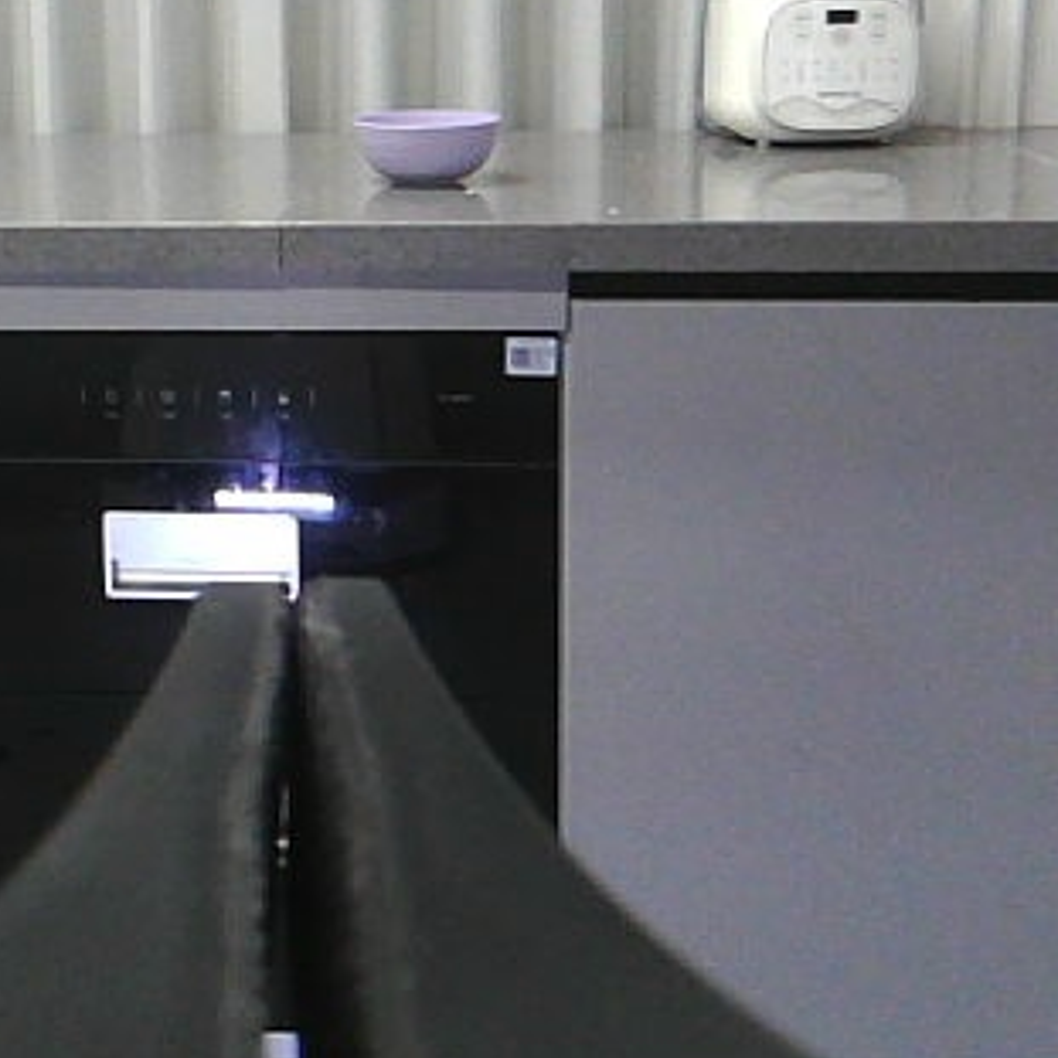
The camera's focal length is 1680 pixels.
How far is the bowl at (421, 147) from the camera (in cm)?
145.9
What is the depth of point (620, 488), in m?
1.333
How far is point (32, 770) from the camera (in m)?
1.435
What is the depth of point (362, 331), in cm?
132.6
